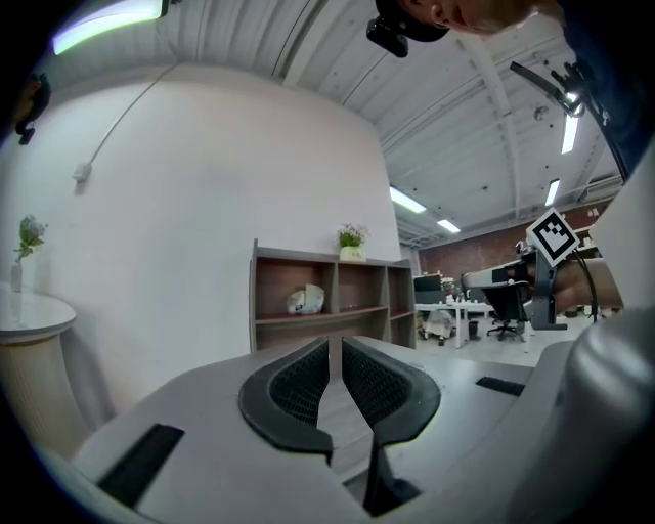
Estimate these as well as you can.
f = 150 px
[INFO] pixel (343,163) range from camera: 96.2 cm
[INFO] pixel (442,310) distance from viewpoint: 281.1 cm
[INFO] pixel (293,201) observed depth: 72.0 cm
[INFO] pixel (319,372) distance from lens: 8.8 cm
[INFO] lens-to-pixel (199,310) distance: 45.0 cm
[INFO] pixel (231,228) distance to camera: 55.9 cm
[INFO] pixel (235,313) distance to camera: 51.8 cm
